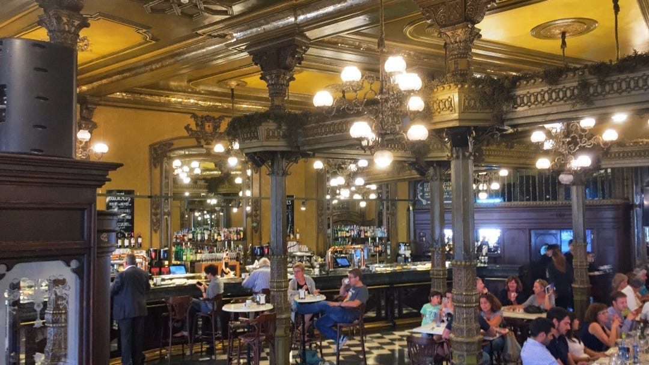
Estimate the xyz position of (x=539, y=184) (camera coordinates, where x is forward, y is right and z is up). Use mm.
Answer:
(15156, 5594, -39)

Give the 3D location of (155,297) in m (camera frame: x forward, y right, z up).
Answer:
(9.00, -2.62, -1.78)

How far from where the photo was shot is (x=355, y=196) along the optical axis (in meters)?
18.1

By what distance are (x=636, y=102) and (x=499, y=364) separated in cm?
449

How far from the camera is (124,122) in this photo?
13.0 metres

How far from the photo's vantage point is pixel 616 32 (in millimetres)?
6945

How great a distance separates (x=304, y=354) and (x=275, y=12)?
15.6 feet

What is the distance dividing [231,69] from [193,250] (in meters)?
4.85

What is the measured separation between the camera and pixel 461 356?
5.86 metres

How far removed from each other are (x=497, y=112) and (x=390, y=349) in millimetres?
5098

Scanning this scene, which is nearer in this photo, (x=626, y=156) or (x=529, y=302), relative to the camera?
(x=529, y=302)

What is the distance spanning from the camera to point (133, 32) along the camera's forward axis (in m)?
8.62

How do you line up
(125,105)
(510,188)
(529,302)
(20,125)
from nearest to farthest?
(20,125), (529,302), (125,105), (510,188)

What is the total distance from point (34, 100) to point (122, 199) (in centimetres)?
1079

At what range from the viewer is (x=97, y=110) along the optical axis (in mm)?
12633

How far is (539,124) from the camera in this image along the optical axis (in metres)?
5.72

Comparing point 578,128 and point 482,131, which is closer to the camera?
point 482,131

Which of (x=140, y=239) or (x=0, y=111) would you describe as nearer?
(x=0, y=111)

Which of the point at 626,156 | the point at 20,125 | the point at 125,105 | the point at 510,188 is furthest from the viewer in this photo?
the point at 510,188

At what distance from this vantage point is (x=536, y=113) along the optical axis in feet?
18.4

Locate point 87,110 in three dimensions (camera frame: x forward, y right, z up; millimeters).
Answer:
(12125, -4939, 1509)

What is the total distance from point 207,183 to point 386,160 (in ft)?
41.9

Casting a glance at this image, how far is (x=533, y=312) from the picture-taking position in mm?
7848
